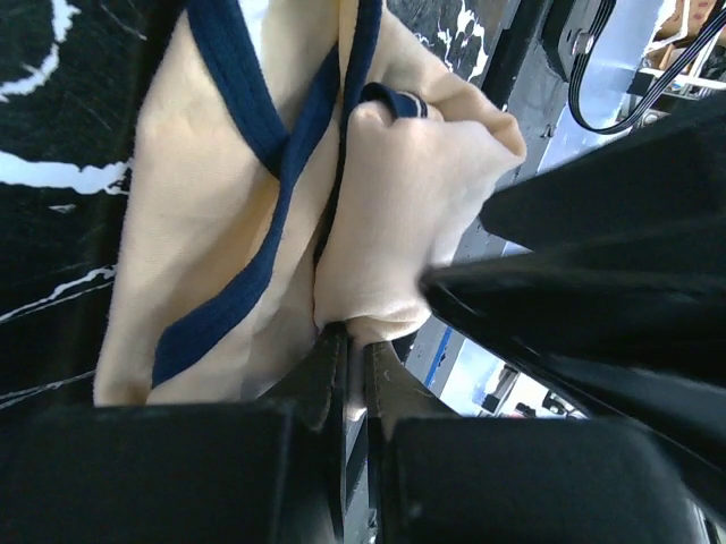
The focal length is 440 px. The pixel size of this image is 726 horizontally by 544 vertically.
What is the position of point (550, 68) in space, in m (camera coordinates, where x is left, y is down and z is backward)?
(-0.104, -0.116, -0.244)

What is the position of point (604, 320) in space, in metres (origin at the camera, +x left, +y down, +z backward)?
(-0.048, 0.009, -0.088)

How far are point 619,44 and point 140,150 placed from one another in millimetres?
476

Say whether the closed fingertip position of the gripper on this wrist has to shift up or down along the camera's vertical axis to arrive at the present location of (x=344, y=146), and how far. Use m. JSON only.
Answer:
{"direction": "up", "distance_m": 0.050}

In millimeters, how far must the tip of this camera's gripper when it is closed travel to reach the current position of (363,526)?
268

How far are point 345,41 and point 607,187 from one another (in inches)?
3.56

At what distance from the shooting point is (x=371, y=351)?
0.116 m

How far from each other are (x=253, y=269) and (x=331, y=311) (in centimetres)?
3.5

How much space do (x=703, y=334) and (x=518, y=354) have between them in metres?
0.037

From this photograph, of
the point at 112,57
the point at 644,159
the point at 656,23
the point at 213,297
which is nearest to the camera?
the point at 112,57

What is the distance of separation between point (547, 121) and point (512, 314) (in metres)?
0.222

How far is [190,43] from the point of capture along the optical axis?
0.068 metres

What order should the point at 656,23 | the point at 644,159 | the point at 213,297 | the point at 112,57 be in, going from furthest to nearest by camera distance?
1. the point at 656,23
2. the point at 644,159
3. the point at 213,297
4. the point at 112,57

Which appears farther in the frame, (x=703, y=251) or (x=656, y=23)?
(x=656, y=23)

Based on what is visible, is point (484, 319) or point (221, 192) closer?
point (221, 192)

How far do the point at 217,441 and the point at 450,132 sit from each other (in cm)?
8.5

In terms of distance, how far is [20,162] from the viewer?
0.199ft

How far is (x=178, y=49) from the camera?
0.068 m

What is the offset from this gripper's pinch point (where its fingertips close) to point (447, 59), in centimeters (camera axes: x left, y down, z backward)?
(-3.0, -9.4, -0.2)

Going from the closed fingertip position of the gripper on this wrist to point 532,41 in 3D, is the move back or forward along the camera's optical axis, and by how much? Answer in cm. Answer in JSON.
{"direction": "forward", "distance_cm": 6.0}

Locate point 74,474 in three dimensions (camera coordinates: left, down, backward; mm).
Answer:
(20, 14, -31)

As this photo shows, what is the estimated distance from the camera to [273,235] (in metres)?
0.092

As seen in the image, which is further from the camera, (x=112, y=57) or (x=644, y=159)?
(x=644, y=159)

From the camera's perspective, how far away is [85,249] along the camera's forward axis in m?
0.073

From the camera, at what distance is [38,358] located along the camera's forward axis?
7.4 cm

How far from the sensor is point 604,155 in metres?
0.131

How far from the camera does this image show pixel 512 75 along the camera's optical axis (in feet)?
0.700
